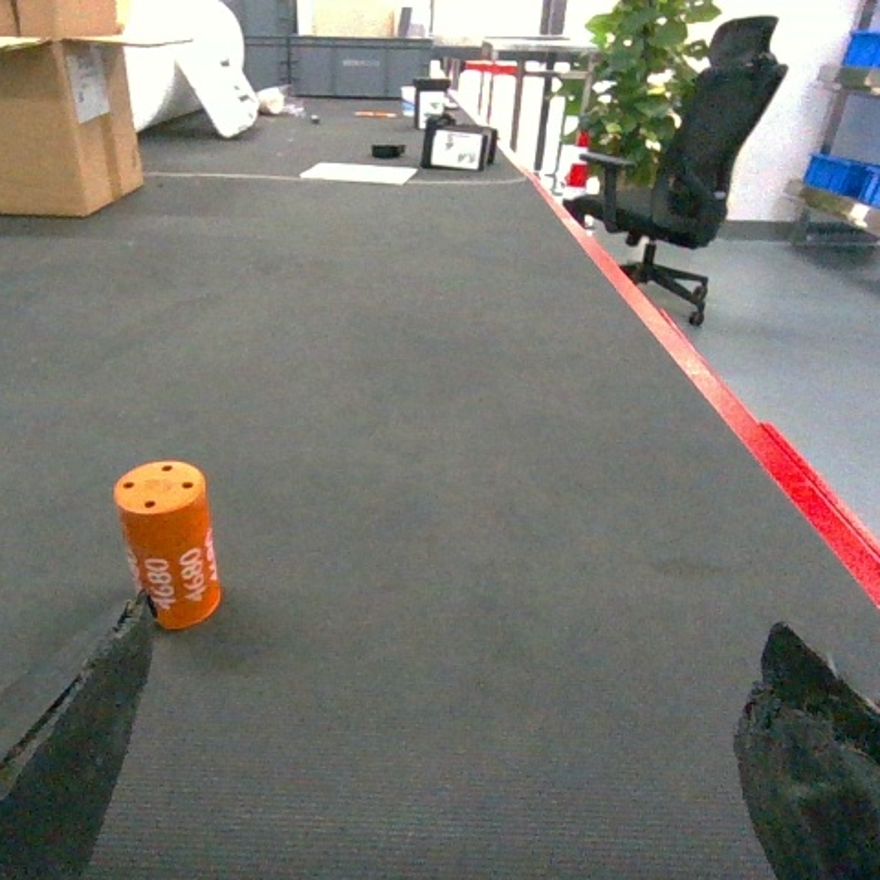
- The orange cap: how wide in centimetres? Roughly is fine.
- 4 centimeters
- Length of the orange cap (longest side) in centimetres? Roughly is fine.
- 9 centimeters
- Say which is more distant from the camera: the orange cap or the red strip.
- the red strip
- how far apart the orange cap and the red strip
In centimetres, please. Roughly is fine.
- 44 centimeters
